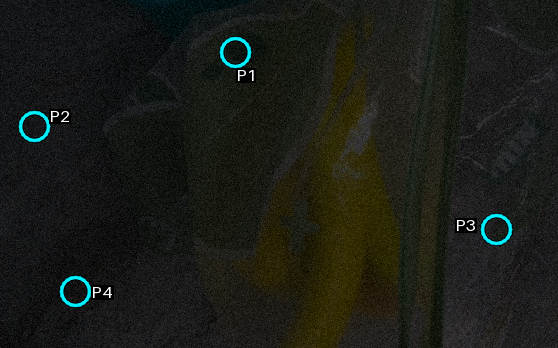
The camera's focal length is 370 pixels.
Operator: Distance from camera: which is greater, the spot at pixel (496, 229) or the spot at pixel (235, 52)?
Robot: The spot at pixel (496, 229)
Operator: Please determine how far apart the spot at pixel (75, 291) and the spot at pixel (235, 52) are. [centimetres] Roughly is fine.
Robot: 20 centimeters
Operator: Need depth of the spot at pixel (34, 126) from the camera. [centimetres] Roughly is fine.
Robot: 32 centimeters
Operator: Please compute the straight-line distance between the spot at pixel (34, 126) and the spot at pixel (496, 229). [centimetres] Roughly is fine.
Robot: 38 centimeters
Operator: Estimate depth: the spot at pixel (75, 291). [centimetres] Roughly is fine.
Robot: 29 centimeters
